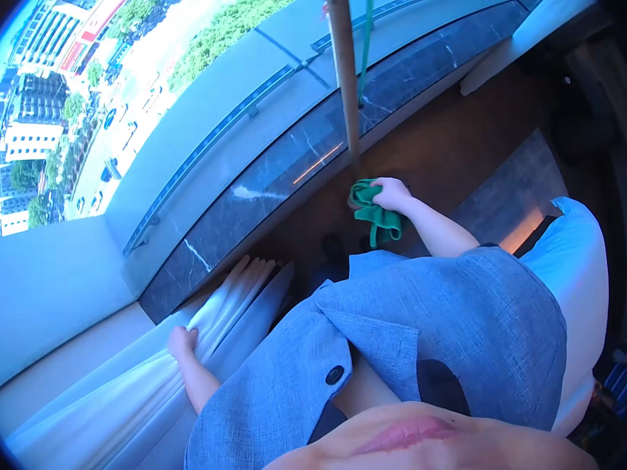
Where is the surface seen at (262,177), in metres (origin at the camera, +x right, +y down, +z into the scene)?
(-0.138, -0.158, 0.640)

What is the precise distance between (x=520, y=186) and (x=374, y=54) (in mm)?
1137

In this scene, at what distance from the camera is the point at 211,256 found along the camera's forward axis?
0.71 m

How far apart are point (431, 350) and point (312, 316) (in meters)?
0.14

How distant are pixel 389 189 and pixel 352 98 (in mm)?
212

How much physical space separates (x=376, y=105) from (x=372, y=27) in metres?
0.33

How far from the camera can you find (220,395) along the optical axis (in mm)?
217

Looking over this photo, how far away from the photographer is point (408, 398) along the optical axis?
137 millimetres

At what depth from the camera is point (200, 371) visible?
40.2cm

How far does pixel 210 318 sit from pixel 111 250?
70.6 cm

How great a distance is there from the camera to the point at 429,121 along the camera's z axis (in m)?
1.17

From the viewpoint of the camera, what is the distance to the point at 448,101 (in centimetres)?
107.3

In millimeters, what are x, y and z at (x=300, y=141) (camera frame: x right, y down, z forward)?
(-36, -251, 617)

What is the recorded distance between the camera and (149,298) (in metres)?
0.79

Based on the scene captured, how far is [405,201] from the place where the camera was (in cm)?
47.4

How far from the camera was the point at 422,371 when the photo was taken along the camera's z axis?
0.14 metres

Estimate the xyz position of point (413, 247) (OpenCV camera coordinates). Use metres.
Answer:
(0.209, 0.026, 0.474)

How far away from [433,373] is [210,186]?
715 mm
